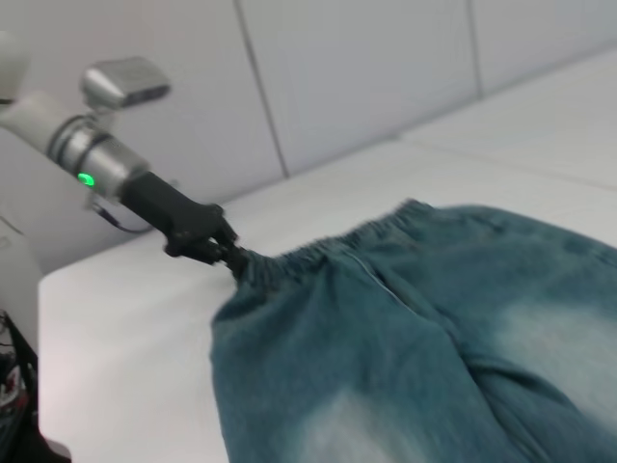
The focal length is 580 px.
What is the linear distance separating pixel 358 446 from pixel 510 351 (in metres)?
0.125

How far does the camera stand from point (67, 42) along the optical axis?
2.433 feet

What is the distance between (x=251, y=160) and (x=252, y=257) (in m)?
0.310

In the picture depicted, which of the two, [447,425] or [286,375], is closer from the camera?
[447,425]

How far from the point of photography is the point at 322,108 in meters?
0.911

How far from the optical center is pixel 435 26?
943mm

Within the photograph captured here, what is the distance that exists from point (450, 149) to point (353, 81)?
193 millimetres

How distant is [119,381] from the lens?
52.4 centimetres

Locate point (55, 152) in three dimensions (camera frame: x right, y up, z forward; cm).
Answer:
(-24.3, 7.5, 55.2)

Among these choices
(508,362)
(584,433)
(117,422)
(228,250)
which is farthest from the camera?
(228,250)

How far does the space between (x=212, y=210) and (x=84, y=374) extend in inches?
7.77

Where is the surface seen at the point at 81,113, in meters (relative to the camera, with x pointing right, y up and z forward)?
(-0.305, 0.156, 0.769)

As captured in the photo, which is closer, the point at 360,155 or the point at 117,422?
the point at 117,422

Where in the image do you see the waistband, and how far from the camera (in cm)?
(319,252), 60.3 cm

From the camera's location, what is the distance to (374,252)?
555mm

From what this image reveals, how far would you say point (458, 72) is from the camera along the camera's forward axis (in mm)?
989

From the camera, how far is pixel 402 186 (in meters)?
0.759

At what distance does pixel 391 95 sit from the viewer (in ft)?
3.128
